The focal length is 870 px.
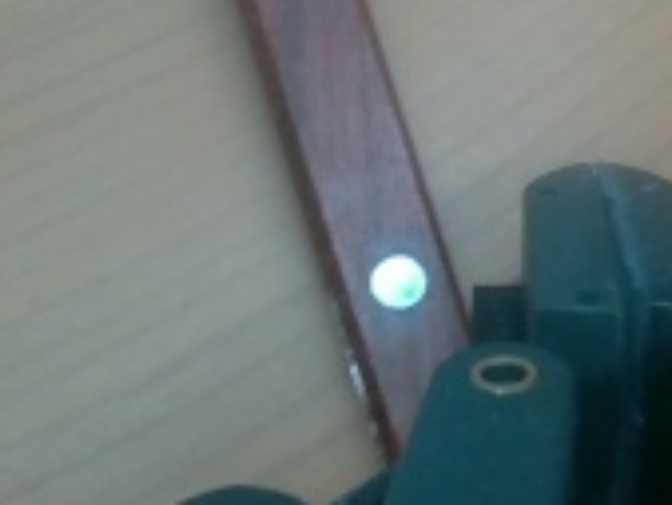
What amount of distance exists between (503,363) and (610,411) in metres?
0.013

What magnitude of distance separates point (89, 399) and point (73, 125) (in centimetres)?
3.6

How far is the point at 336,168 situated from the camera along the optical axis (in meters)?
0.097

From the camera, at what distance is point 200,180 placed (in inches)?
4.64

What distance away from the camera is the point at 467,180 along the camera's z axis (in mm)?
120

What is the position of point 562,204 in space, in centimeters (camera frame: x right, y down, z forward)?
(2.5, -0.5, 9.4)

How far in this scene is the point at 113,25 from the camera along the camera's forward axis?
12.4cm

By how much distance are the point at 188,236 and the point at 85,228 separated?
0.48 inches

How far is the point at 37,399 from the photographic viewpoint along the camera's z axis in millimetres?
108

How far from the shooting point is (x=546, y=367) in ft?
0.241

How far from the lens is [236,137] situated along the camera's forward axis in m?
0.119

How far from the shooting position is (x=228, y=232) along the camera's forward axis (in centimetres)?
11.5

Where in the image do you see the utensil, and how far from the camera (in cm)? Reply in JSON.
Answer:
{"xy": [339, 125], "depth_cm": 9.8}

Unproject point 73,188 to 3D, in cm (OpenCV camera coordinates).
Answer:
(-3.2, -0.8, 11.7)

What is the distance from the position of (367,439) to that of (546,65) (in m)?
0.064
